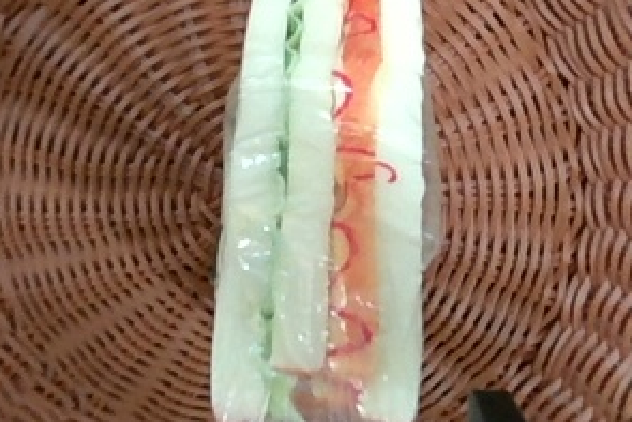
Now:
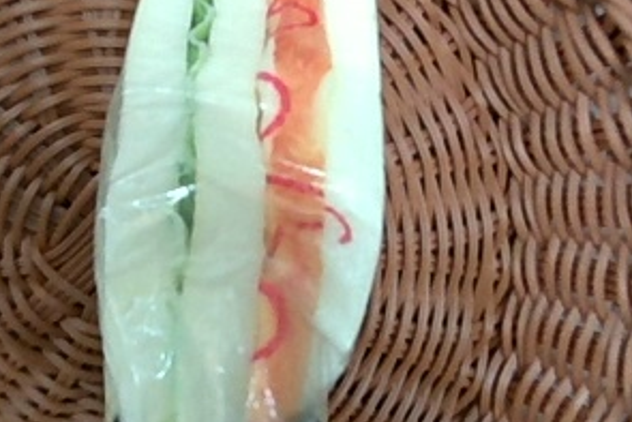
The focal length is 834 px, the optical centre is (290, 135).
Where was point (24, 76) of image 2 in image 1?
[189, 67]
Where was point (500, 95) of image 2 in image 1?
[567, 64]
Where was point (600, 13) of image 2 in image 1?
out of view
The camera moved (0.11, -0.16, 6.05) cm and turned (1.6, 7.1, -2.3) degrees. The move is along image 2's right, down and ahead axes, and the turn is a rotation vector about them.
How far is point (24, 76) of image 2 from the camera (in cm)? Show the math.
Same point in image 1: (189, 67)
Lens distortion: small
Without the rotation = (189, 67) rotated by (-1.6, -7.1, 2.3) degrees = (85, 83)
Parallax in x = 85 − 24 = 61 px
Pixels from centre = 85 − 290 = -205 px
Depth = (focal length × move right − pixels from centre × move ahead) / parallax = (834 × 0.11 − (-205) × 6.05) / 61 = (91.74 − (-1240.25)) / 61 = 1331.99 / 61 = 21.8 cm
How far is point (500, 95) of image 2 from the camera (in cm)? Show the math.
Same point in image 1: (567, 64)
Lens distortion: small
Without the rotation = (567, 64) rotated by (-1.6, -7.1, 2.3) degrees = (458, 98)
Parallax in x = 458 − 500 = -42 px
Pixels from centre = 458 − 290 = 168 px
Depth = (focal length × move right − pixels from centre × move ahead) / parallax = (834 × 0.11 − 168 × 6.05) / (-42) = (91.74 − 1016.4) / (-42) = -924.66 / (-42) = 22.0 cm
